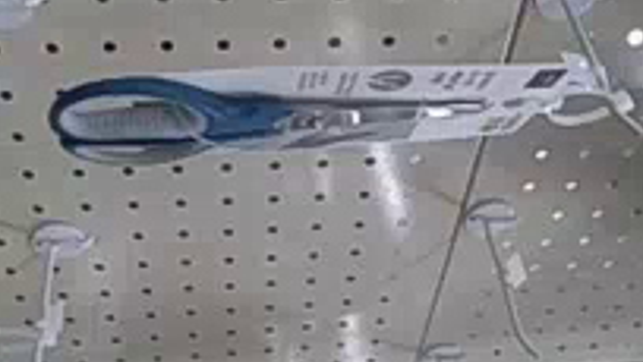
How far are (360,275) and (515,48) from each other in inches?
8.00

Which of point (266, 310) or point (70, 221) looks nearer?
point (70, 221)

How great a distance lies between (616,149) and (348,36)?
201 millimetres

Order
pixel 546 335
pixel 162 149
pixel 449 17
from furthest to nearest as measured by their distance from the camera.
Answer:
pixel 546 335, pixel 449 17, pixel 162 149

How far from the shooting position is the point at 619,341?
2.010 ft

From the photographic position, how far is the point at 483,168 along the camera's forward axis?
1.442 ft

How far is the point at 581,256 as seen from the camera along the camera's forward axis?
1.707ft

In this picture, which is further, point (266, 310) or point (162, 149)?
point (266, 310)

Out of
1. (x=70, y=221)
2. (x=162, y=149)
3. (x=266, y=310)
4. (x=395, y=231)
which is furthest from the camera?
(x=266, y=310)

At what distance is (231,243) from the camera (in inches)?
18.00

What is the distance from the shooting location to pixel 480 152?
429mm

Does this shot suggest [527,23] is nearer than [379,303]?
Yes

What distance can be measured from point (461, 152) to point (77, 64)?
9.11 inches

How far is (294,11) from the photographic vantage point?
13.34 inches

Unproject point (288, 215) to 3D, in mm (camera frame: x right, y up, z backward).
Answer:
(-22, -22, -445)

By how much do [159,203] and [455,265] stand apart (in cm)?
22.0

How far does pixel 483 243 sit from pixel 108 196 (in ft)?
0.85

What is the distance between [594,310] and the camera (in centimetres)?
57.3

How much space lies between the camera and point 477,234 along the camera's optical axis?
48.3cm

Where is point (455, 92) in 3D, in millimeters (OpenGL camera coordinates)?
(53, 35, -273)

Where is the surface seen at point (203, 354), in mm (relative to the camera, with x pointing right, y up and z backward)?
(-94, -135, -545)

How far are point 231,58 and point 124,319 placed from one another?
9.50 inches

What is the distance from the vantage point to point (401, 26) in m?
0.35
